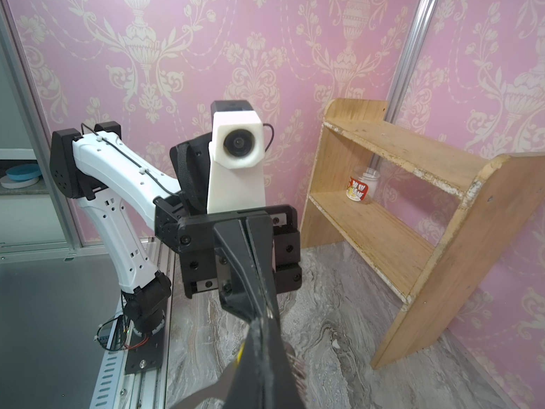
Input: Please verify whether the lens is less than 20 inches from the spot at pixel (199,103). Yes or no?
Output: no
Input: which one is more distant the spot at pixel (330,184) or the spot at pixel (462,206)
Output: spot at pixel (330,184)
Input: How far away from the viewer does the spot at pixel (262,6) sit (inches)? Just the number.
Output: 23.0
